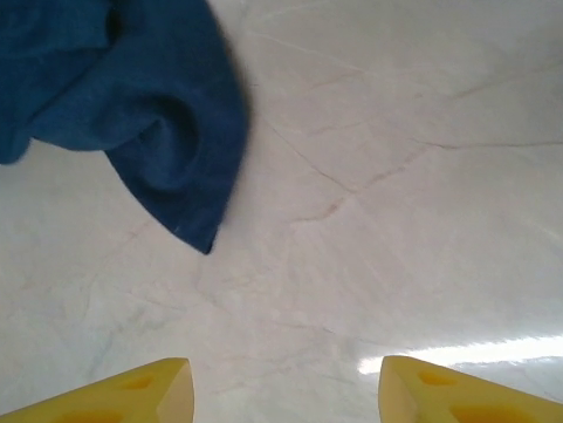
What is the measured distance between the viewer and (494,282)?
162mm

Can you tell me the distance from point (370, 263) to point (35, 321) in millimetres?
281

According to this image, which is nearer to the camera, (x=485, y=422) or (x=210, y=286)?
(x=485, y=422)

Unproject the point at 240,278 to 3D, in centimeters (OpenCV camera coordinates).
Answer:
(-2.0, 3.2, 22.5)

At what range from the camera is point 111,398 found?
2.85 inches

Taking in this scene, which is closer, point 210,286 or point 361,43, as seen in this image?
point 361,43

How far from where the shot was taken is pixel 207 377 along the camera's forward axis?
0.840 ft

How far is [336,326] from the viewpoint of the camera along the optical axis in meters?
0.202

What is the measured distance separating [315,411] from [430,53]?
16.7cm

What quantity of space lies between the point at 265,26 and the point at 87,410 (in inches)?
6.17

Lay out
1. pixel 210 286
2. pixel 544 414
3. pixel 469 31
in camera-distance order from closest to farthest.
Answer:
pixel 544 414
pixel 469 31
pixel 210 286

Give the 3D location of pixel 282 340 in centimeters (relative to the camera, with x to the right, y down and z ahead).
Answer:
(0.1, 6.1, 22.0)

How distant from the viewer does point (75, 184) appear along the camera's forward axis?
10.86 inches

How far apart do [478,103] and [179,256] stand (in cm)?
16.1

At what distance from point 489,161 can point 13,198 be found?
0.306m

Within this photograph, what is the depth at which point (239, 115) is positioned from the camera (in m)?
0.199

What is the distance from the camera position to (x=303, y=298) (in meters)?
0.208

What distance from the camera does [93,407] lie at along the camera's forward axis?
0.070m

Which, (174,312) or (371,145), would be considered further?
(174,312)

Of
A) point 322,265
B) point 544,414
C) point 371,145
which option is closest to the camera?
point 544,414

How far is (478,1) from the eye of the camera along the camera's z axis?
0.143 m

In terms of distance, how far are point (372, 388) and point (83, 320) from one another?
205 mm

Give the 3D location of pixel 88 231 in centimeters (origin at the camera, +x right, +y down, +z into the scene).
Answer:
(-11.9, 1.2, 28.1)
